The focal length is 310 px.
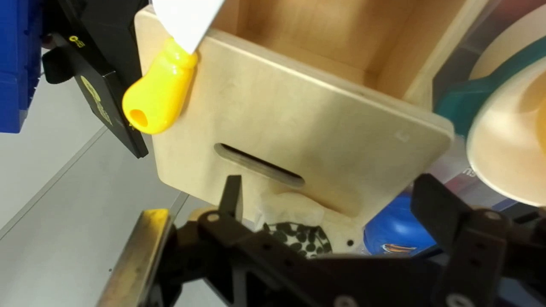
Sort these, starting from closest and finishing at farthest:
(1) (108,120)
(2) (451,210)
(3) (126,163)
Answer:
1. (2) (451,210)
2. (1) (108,120)
3. (3) (126,163)

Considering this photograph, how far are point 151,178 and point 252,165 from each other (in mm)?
1205

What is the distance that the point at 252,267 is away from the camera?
0.089 meters

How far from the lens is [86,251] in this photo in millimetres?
1086

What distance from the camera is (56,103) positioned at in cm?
102.4

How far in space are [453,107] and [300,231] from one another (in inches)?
4.45

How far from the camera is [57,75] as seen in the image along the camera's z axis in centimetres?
55.9

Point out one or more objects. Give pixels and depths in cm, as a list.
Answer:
- white toy [294, 209]: 17.3 cm

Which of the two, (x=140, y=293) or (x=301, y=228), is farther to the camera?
(x=301, y=228)

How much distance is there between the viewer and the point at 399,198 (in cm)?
31.8

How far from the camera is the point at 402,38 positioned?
189mm

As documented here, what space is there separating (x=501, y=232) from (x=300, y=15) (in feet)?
0.580

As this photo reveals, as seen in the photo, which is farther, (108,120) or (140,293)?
(108,120)

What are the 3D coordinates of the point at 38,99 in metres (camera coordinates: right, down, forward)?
(-0.705, -0.161, 0.944)

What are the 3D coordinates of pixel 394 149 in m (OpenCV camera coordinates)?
(0.055, -0.002, 0.141)

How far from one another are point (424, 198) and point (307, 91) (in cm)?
7.2

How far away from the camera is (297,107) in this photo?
0.143m

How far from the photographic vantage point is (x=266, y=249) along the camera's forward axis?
0.296ft
